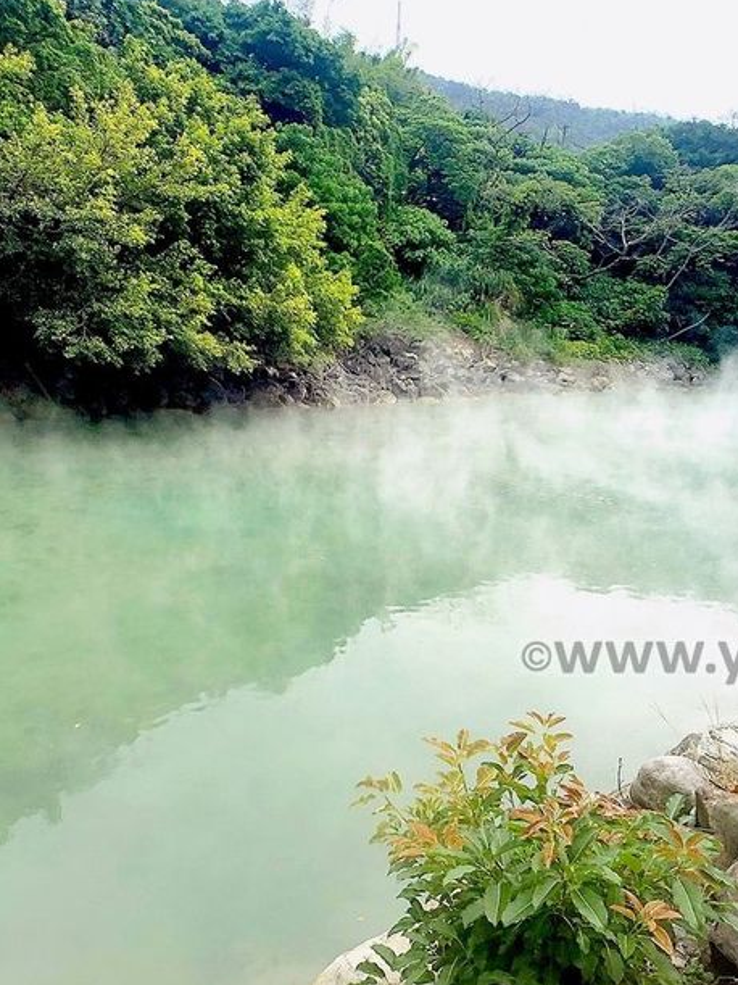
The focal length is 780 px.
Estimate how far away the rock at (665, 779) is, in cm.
231.6
